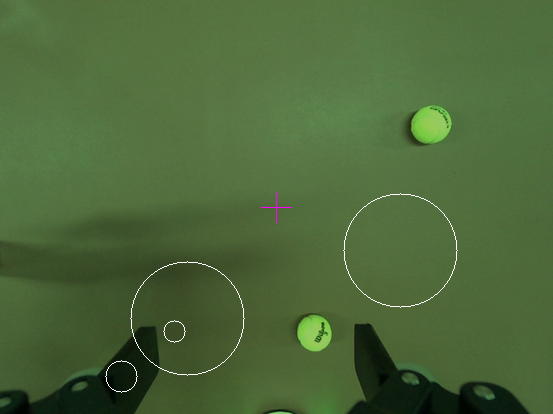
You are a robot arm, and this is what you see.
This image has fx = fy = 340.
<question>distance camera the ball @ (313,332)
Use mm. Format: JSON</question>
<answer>{"value_mm": 640}</answer>
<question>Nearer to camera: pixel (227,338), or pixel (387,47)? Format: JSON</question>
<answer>{"value": "pixel (387,47)"}</answer>
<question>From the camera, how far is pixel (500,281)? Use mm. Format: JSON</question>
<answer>{"value_mm": 675}</answer>
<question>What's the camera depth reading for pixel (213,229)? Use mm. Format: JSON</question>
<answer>{"value_mm": 670}</answer>
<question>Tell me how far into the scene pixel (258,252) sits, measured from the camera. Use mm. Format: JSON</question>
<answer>{"value_mm": 676}</answer>
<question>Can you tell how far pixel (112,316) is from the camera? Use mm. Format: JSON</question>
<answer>{"value_mm": 706}</answer>
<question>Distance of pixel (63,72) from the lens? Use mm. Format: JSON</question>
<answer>{"value_mm": 623}</answer>
